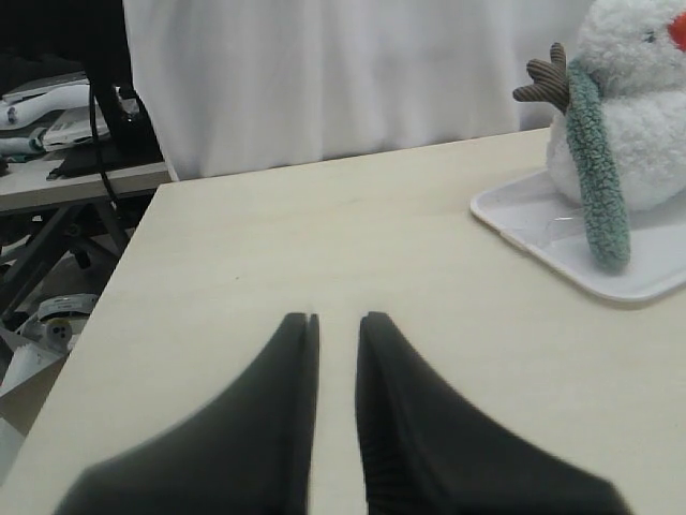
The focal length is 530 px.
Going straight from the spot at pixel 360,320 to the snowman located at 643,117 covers 0.292 meters.
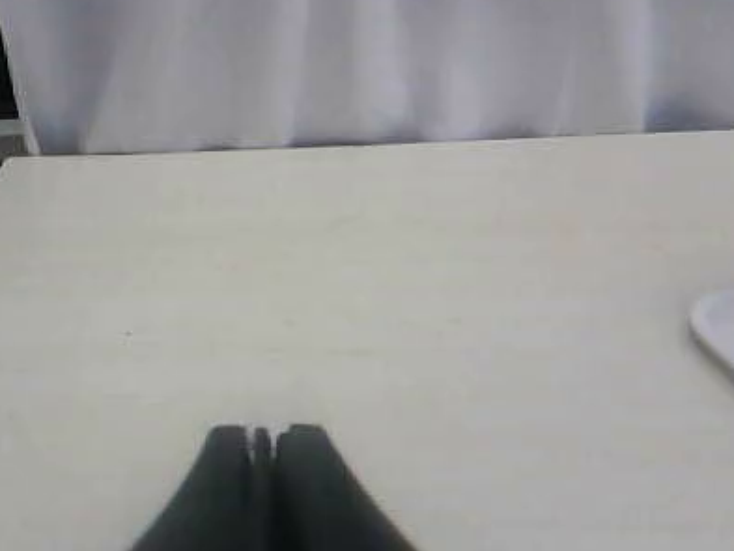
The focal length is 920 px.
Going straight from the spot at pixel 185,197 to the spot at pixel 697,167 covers 0.354 meters.
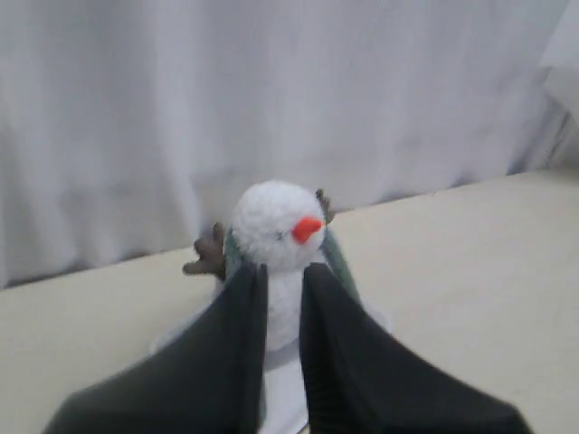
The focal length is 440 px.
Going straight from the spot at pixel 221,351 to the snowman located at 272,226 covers 0.426 meters.
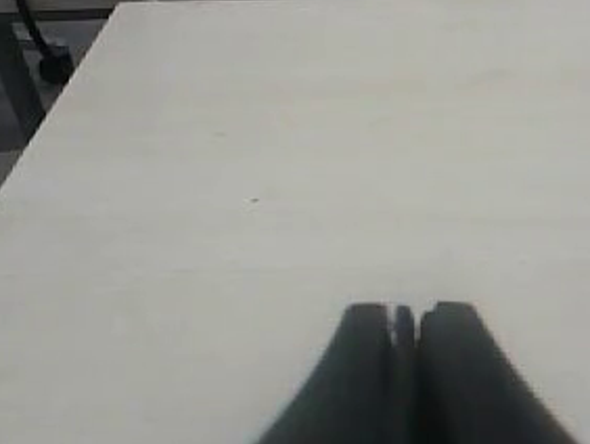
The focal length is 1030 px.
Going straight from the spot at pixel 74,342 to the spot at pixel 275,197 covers 0.121 meters.
